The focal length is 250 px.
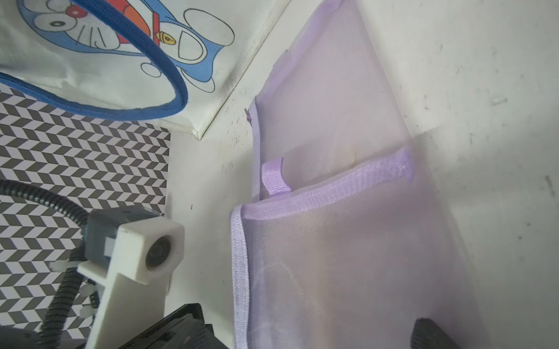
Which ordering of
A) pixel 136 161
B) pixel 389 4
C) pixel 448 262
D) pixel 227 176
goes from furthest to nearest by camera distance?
pixel 136 161
pixel 227 176
pixel 389 4
pixel 448 262

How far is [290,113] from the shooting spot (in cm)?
19.6

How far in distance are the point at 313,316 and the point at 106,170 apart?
2.379ft

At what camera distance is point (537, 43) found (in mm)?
73

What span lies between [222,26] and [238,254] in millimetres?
221

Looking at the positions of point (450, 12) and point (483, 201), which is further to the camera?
point (450, 12)

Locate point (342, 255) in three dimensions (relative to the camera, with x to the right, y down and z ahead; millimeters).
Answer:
(33, 39, 121)

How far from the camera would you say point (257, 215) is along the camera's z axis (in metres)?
0.154

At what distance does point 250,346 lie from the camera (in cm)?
13.9

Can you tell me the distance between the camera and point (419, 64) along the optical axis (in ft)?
0.351

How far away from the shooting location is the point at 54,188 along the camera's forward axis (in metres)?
0.612

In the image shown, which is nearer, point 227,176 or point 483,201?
point 483,201

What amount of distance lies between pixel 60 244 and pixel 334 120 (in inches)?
27.91

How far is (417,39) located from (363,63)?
31mm

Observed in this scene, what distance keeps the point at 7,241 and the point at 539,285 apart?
0.807m

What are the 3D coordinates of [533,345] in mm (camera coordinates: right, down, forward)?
(72, 45, 61)

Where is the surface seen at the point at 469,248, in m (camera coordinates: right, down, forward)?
(0.066, 0.024, 0.080)

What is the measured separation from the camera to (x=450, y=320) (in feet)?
0.268

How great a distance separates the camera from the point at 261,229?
0.153m

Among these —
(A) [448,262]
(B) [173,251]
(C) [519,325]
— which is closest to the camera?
(C) [519,325]

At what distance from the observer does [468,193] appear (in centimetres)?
8.2

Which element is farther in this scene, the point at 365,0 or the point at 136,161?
the point at 136,161

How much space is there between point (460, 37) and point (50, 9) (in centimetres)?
31.4
